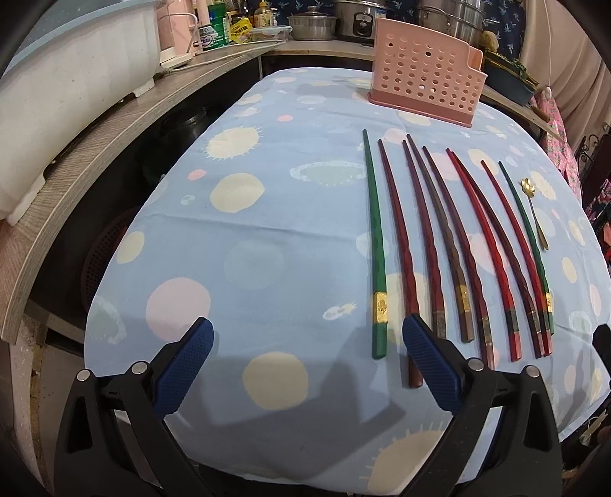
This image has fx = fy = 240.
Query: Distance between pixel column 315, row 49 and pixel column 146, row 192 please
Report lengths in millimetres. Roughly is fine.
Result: The distance separating pixel column 315, row 49 and pixel column 146, row 192 is roughly 605 millimeters.
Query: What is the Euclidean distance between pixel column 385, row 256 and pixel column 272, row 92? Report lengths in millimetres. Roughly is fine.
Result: As the crow flies, pixel column 385, row 256 to pixel column 272, row 92 is 342 millimeters.
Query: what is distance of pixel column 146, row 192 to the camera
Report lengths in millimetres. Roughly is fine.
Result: The depth of pixel column 146, row 192 is 497 millimeters.
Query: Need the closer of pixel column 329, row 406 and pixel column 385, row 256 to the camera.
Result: From the camera's viewpoint, the closer of pixel column 329, row 406 and pixel column 385, row 256 is pixel column 329, row 406.
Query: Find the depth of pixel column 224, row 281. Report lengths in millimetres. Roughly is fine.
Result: The z-distance from the camera to pixel column 224, row 281 is 144 millimeters.
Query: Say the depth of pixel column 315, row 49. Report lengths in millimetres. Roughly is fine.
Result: The camera depth at pixel column 315, row 49 is 483 millimeters.
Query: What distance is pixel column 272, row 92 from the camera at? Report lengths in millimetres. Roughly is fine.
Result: Pixel column 272, row 92 appears at a camera distance of 333 millimeters.
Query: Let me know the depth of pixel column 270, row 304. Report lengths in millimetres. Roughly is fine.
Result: Pixel column 270, row 304 lies at roughly 136 millimeters from the camera.
